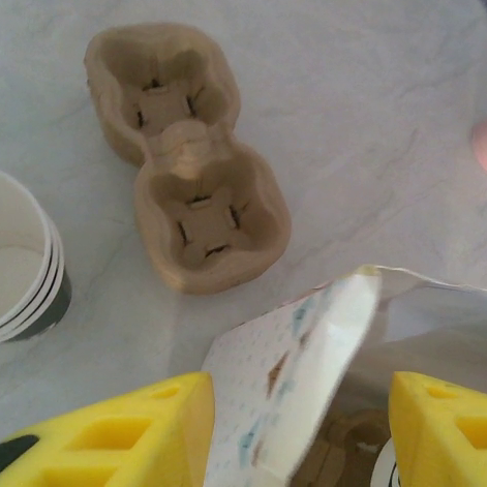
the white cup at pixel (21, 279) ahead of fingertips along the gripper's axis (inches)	6.8
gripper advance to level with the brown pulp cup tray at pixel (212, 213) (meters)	0.242
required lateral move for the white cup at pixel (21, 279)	left
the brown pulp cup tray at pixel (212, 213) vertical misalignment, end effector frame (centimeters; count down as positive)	5.5
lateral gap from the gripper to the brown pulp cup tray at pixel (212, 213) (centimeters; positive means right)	-7.2
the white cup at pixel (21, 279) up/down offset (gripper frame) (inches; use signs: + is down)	3.0
